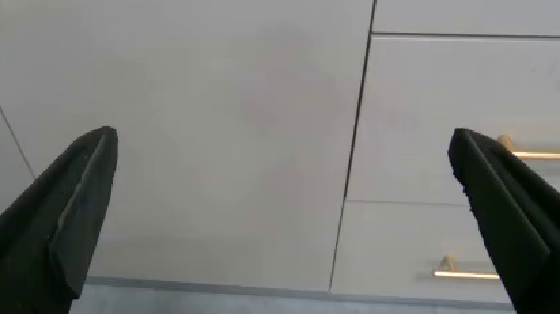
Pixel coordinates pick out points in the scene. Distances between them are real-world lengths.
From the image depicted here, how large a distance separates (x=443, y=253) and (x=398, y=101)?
0.994ft

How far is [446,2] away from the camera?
1.358ft

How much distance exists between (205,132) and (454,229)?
14.74 inches

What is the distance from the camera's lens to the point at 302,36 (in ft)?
1.456

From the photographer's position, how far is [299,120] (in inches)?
20.40

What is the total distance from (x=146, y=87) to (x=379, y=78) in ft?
0.854

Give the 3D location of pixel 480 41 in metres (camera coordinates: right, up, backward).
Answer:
(0.194, 0.112, -0.438)

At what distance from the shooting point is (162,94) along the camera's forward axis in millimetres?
506

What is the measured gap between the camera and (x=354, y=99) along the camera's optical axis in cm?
48.9

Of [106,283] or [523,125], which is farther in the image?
[106,283]

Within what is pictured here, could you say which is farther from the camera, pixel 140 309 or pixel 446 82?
pixel 140 309

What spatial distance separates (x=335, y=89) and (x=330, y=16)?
8.3cm

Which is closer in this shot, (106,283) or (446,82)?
(446,82)

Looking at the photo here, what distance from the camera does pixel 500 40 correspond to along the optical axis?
436 mm

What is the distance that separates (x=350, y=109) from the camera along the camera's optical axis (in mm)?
498

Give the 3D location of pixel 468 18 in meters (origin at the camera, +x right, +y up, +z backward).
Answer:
(0.176, 0.130, -0.423)

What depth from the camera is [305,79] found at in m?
0.479

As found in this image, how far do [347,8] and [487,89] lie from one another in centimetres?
17.6

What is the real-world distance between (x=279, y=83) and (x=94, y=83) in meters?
0.215

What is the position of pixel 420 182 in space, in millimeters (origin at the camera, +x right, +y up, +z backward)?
(179, -33, -578)

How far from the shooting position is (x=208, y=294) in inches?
29.63
